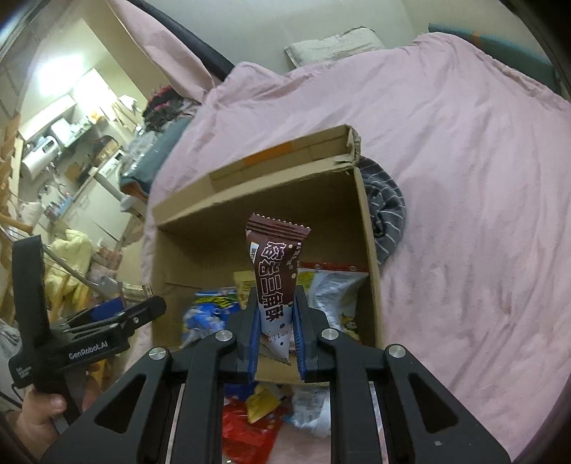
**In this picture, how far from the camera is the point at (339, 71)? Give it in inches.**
Its depth is about 26.1 in.

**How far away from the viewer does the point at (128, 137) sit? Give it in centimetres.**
Around 226.7 cm.

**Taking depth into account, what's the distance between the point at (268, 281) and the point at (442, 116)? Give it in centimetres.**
51.0 cm or so.

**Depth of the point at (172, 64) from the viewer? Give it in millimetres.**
727 mm from the camera.

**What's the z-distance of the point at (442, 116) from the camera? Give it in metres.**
Estimated at 0.321 m.

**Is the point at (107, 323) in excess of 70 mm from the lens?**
Yes.

